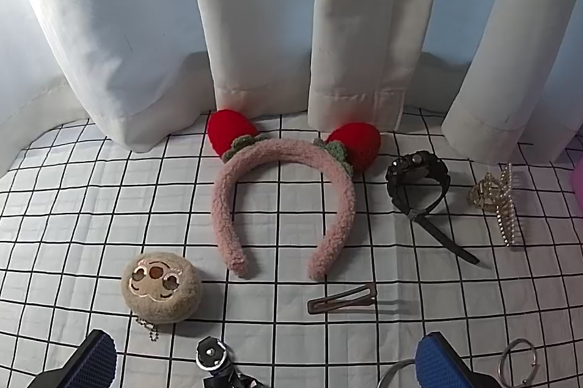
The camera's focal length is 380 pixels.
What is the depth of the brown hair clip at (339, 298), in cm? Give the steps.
Real size ≈ 6.6 cm
Endpoints: (307, 305), (376, 292)
Size in the image = √((376 − 307)² + (305 − 292)²) = 70 px
Distance from the camera = focal length × real size ÷ size in the image = 380 × 6.6 ÷ 70 = 35.8 cm
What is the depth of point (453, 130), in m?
0.399
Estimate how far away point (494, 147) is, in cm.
37.0
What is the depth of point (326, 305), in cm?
33.7
